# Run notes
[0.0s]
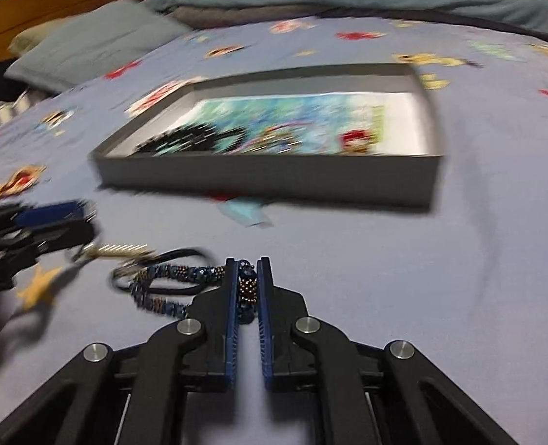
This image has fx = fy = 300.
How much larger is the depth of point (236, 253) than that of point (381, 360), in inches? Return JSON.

{"answer_in": 3.5}

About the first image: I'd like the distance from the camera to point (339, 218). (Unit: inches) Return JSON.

{"answer_in": 6.7}

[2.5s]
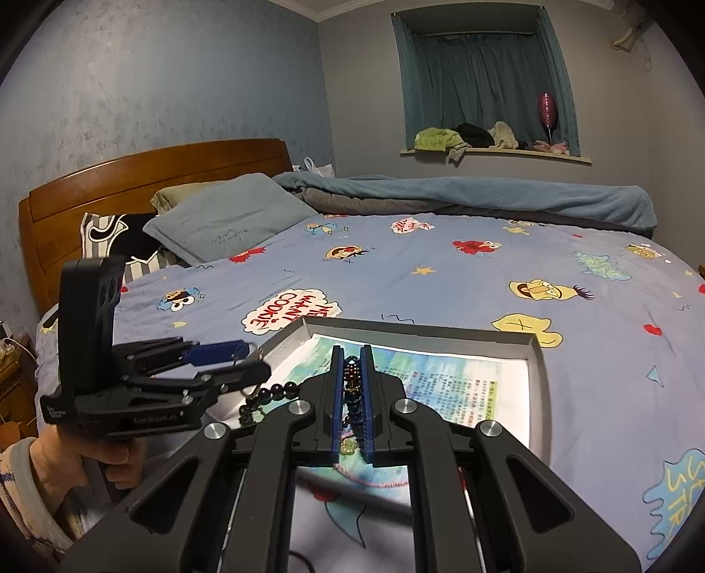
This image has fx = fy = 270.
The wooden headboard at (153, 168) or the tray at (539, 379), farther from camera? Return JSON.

{"answer": "wooden headboard"}

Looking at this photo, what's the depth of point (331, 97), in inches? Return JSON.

{"answer_in": 81.6}

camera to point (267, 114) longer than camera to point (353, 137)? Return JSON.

{"answer": false}

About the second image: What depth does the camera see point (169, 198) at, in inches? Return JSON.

{"answer_in": 38.2}

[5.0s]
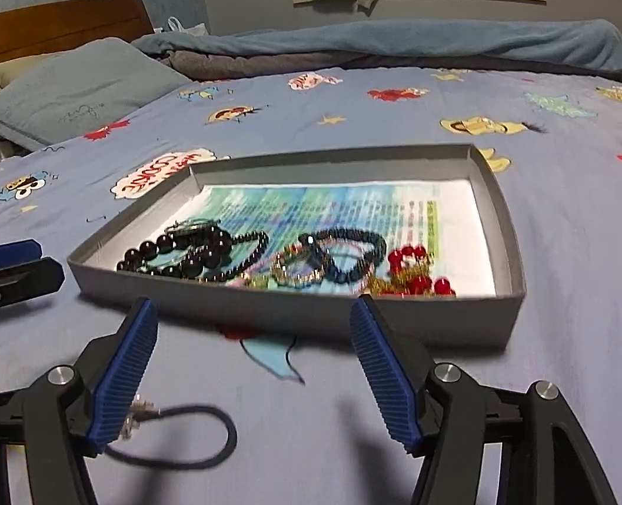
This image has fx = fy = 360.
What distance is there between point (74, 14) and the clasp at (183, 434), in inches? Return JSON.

{"answer_in": 67.6}

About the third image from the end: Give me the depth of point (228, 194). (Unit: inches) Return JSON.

{"answer_in": 8.1}

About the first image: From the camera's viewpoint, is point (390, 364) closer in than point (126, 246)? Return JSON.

{"answer": true}

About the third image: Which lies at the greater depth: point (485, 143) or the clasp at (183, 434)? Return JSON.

{"answer": "point (485, 143)"}

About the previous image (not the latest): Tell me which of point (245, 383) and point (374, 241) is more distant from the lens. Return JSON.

{"answer": "point (374, 241)"}

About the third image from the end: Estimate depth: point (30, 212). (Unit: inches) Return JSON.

{"answer_in": 6.9}

